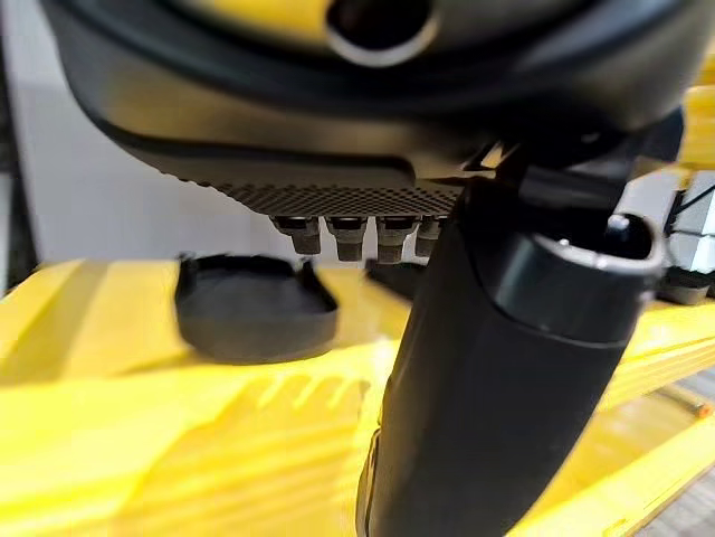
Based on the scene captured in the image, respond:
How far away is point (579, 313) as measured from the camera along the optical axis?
0.062 metres

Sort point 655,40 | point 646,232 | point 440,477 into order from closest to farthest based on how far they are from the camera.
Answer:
point 655,40
point 646,232
point 440,477

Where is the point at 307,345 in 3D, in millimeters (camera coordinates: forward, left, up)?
(254, 48, -43)

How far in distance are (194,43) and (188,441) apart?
7.75 inches

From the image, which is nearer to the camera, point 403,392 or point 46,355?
point 403,392

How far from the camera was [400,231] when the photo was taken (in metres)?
0.125

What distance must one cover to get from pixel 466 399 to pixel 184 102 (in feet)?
0.247

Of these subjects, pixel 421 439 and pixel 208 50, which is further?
pixel 421 439

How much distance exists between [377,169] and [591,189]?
0.039 metres

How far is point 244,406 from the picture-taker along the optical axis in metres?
0.209

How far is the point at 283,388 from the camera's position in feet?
0.736

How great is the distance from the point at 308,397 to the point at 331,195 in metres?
0.170

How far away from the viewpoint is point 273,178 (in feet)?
0.237

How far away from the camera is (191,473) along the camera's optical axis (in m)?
0.173

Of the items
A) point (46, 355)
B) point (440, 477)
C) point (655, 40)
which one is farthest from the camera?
point (46, 355)

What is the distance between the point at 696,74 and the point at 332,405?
21.2 centimetres

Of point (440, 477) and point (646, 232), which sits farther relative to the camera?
point (440, 477)

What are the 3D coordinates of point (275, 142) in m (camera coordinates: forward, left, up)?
(0.059, 0.017, 0.025)

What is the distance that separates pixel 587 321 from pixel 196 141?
0.077 meters

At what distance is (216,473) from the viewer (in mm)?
177

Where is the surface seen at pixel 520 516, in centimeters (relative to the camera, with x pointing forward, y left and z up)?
(8.7, -3.8, -5.8)

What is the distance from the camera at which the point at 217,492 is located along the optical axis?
173 mm

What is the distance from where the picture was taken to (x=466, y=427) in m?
0.078
